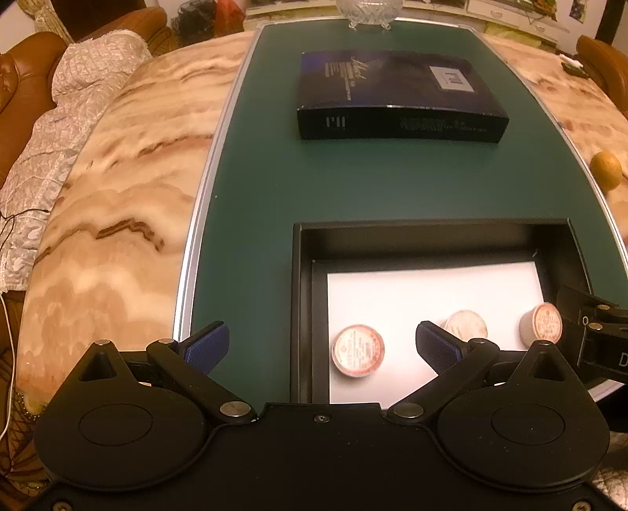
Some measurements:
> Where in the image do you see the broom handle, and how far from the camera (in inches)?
not in the image
> At which pixel can you see the open black box, and how far away, in inches?
[302, 307], 8.1 in
